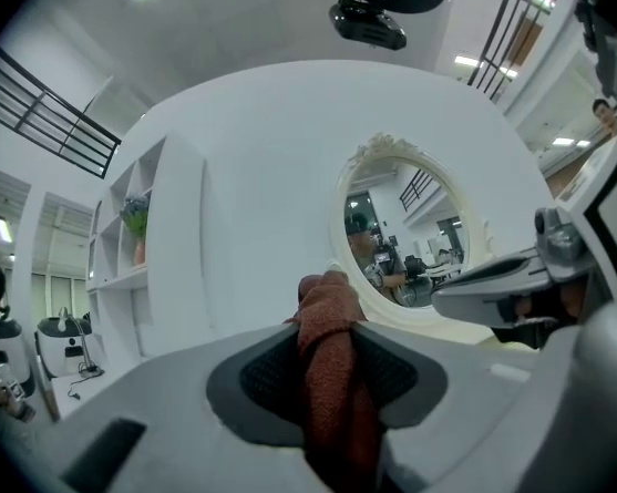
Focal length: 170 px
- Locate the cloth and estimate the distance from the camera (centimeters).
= (331, 370), 7.7 cm
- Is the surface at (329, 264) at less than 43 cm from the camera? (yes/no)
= no
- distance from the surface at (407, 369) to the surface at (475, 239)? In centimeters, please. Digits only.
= 66.3
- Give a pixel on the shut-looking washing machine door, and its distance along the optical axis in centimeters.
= not in this picture
